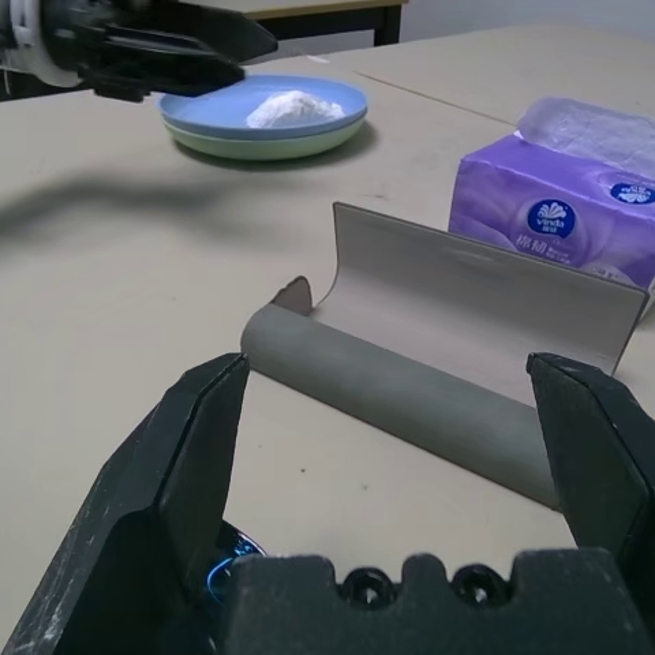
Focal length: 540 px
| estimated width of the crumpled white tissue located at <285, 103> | 3 centimeters. |
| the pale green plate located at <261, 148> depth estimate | 44 centimeters. |
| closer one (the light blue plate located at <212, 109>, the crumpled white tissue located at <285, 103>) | The crumpled white tissue. |
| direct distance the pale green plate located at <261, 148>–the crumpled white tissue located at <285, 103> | 4 centimeters. |
